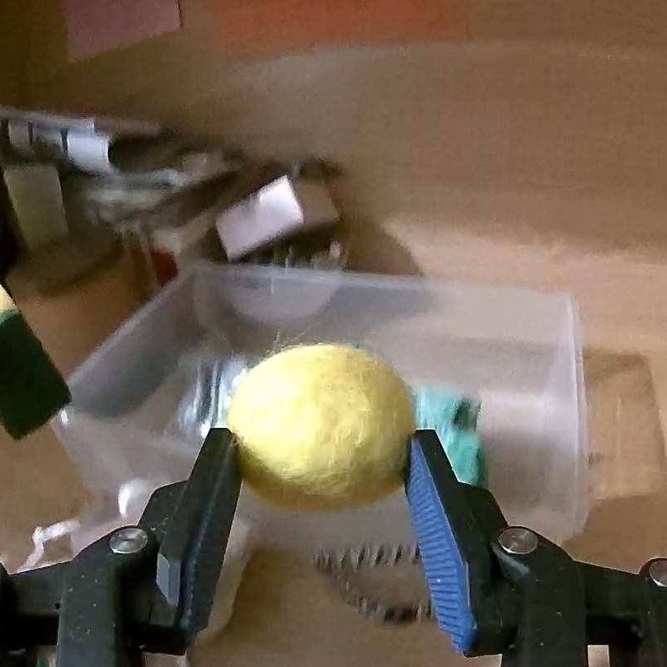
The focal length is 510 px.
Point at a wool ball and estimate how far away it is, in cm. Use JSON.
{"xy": [321, 420], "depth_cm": 10.5}
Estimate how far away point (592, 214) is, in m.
0.333
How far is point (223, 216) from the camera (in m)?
0.373
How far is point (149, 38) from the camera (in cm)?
38.5
